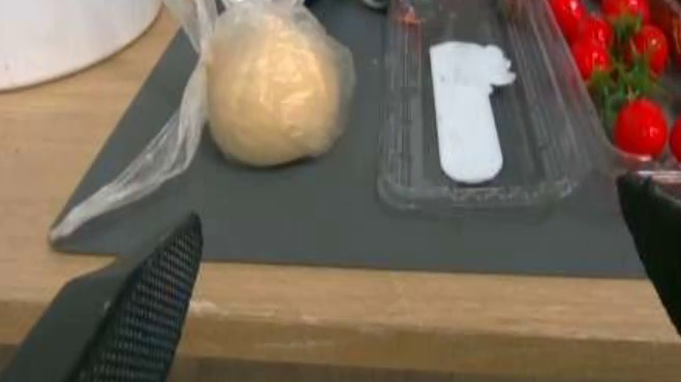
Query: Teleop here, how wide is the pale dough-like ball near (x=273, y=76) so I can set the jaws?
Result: 7.3 centimeters
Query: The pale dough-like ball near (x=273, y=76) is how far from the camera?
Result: 27.0 centimeters
